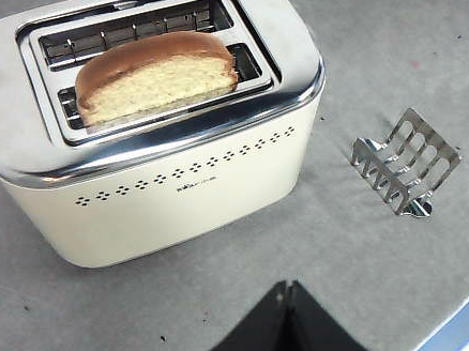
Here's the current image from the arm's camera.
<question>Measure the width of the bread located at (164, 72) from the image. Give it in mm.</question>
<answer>46</answer>
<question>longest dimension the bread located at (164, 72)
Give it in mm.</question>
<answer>102</answer>
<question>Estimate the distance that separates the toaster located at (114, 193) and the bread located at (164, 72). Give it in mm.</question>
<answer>91</answer>
